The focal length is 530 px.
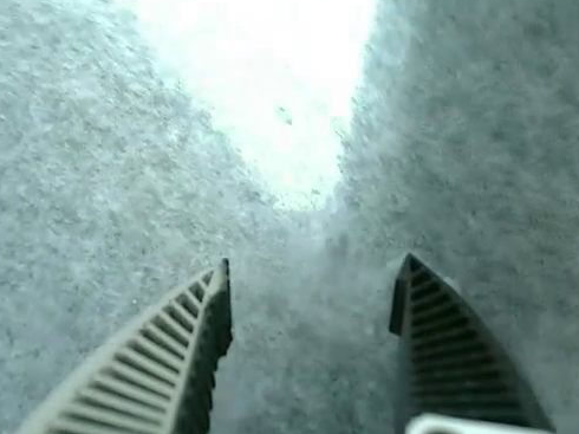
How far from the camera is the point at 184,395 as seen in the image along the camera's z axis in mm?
92

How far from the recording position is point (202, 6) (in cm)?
19.1

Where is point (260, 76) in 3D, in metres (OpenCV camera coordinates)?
(-0.010, -0.050, 0.190)

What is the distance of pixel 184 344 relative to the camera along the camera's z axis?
10.4 cm

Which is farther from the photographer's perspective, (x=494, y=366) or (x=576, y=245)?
(x=576, y=245)

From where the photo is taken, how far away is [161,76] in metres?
0.186

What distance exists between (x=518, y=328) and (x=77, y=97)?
171 millimetres

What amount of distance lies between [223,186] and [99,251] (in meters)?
0.045

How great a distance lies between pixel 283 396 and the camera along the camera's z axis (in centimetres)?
17.3

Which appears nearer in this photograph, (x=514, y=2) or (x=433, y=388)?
(x=433, y=388)

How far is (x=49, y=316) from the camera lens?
0.553 ft

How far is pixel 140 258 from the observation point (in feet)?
0.572

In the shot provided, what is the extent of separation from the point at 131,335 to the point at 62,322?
0.259 ft

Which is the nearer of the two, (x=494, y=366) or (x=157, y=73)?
(x=494, y=366)

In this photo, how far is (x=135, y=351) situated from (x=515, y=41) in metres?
0.180

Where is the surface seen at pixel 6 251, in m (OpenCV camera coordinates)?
(-0.090, 0.011, 0.170)

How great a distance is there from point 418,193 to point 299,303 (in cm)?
5.8

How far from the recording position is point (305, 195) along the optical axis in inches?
7.23

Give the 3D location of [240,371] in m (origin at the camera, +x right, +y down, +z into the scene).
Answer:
(-0.016, 0.050, 0.172)

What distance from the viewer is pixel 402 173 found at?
0.190 metres

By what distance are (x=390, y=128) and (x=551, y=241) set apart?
71 millimetres
